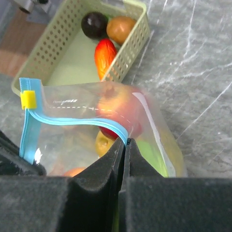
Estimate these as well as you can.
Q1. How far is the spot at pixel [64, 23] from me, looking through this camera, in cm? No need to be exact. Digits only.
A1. 52

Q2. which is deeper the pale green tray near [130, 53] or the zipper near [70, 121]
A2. pale green tray

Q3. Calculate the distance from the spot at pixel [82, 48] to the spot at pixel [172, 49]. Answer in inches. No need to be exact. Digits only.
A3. 9

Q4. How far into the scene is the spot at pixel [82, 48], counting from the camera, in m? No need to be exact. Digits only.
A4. 0.55

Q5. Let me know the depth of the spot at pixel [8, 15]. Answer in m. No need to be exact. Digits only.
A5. 0.70

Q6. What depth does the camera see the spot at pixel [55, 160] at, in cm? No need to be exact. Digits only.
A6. 20

